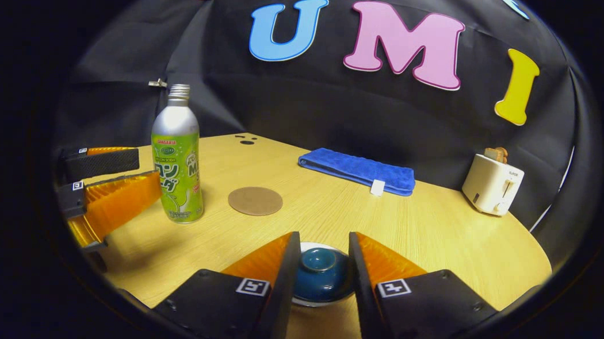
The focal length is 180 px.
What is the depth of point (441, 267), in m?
0.185
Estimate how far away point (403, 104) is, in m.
0.558
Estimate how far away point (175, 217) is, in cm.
17.4
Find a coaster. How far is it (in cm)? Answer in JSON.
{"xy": [255, 200], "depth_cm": 30.9}
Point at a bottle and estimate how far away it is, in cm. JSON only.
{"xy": [176, 163], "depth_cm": 16.4}
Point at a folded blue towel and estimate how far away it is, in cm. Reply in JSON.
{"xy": [357, 170], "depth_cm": 55.8}
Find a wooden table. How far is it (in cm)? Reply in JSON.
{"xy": [429, 226], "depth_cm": 31.0}
